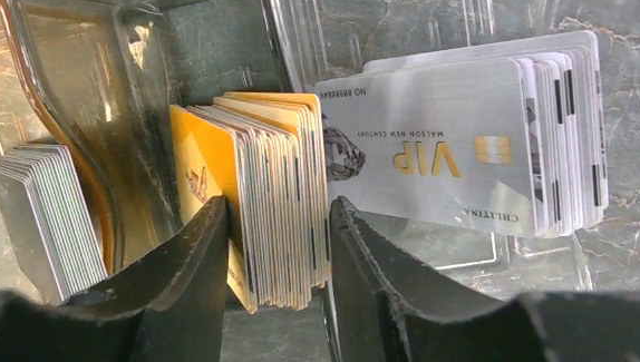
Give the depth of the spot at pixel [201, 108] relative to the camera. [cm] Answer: 18 cm
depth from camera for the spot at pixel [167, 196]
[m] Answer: 0.22 m
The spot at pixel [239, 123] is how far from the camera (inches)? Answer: 6 in
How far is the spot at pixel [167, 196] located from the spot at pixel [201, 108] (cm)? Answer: 6 cm
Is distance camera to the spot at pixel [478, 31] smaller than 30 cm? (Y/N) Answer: Y
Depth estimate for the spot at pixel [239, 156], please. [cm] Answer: 13 cm
